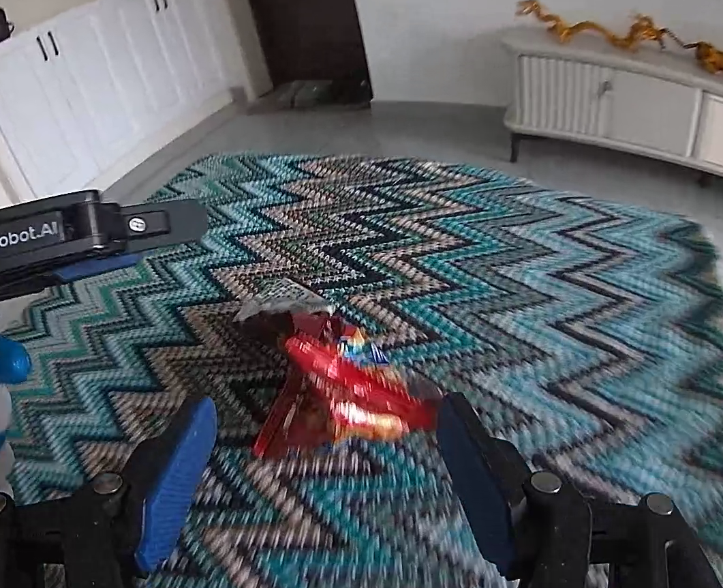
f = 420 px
How far is the zigzag rug at <537, 254> to the spot at <532, 391> (millimetres)? Number only. 108
Give the 3D distance separating the spot at <165, 194> and the spot at <201, 342>. Use millimetres. Number only. 264
What's the distance to the spot at <532, 391> from the camera position (millimetres)? Number only. 200
